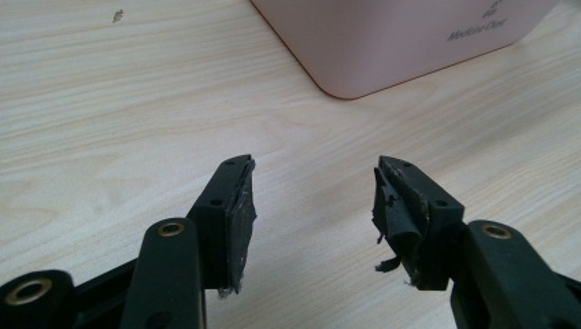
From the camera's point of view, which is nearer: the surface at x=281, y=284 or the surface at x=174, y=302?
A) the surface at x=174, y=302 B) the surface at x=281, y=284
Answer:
A
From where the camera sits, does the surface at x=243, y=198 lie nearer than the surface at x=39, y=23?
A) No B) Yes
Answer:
B
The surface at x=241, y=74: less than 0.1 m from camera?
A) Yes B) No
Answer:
B
